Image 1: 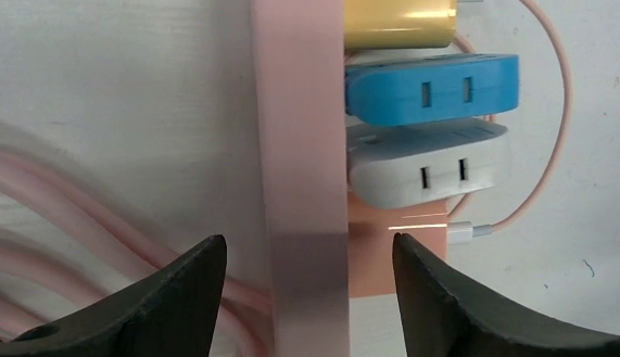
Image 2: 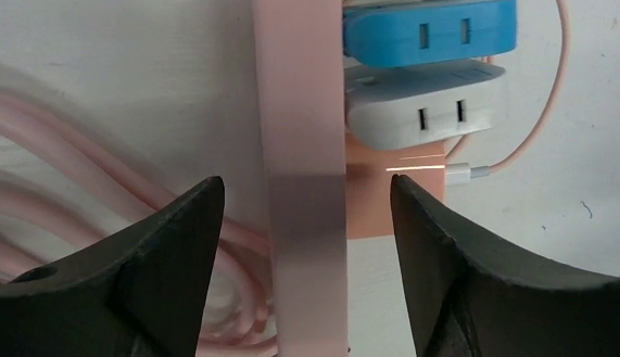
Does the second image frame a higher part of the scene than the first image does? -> no
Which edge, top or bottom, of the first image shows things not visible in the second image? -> top
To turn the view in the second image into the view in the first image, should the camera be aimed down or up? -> up
